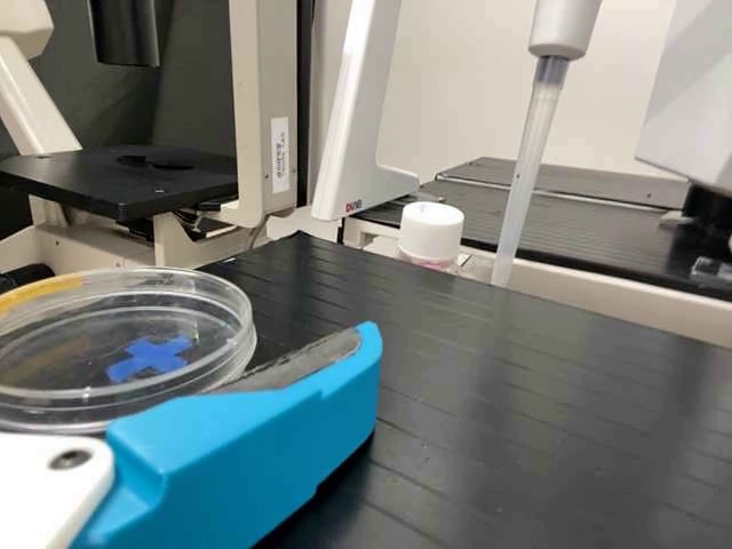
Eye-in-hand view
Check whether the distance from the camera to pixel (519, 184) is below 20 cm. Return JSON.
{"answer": false}
